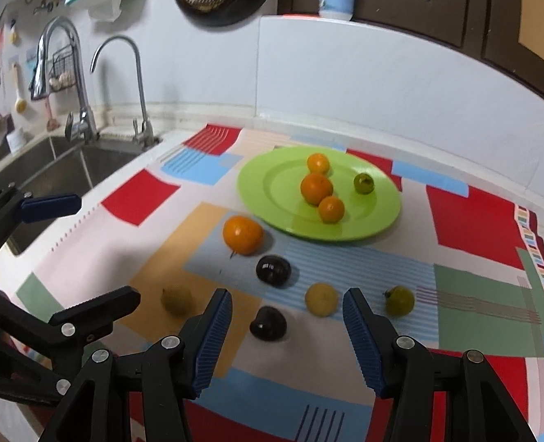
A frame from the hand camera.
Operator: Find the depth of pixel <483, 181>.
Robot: 34.2 cm
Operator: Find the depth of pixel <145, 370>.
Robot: 6.0 cm
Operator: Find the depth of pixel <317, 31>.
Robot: 32.8 cm
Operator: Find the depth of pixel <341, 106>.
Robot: 40.0 cm
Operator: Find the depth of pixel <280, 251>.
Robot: 25.6 cm
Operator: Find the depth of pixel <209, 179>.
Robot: 35.9 cm
